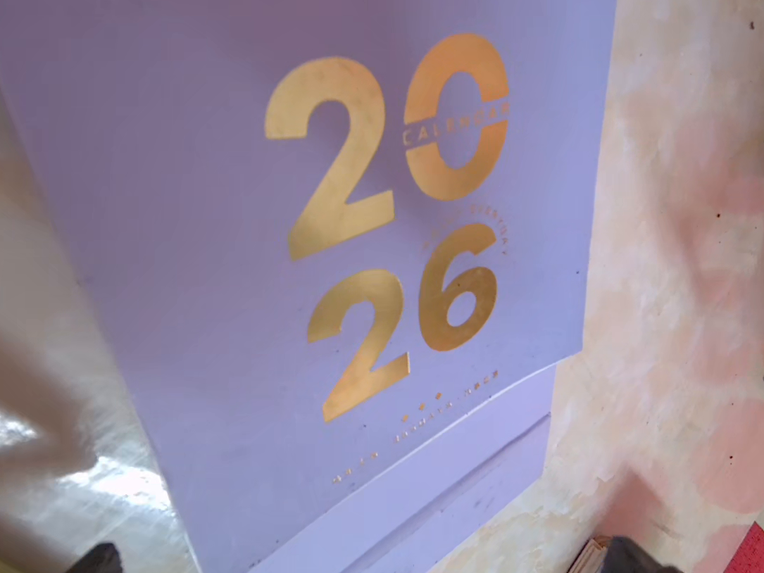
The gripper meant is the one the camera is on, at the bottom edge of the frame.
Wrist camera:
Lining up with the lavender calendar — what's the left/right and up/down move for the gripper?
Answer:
Left: 10 millimeters / up: 82 millimeters.
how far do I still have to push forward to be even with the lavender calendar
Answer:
38 millimeters.
